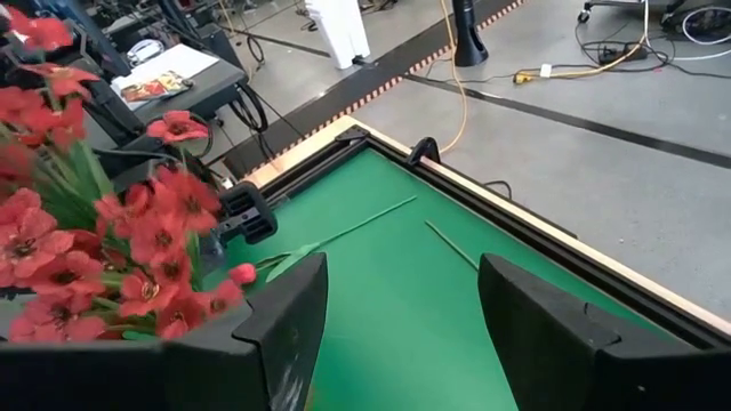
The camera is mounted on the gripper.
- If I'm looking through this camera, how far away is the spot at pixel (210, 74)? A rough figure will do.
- I'd estimate 42in.
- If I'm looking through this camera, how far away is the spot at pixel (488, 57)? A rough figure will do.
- I'd estimate 112in.
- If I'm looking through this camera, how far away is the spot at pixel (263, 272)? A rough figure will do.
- I'd estimate 24in.
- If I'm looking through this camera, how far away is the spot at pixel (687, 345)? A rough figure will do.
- I'd estimate 14in.
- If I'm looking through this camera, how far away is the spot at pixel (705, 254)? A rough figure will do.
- I'd estimate 51in.
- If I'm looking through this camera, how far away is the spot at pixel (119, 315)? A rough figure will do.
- I'd estimate 8in.
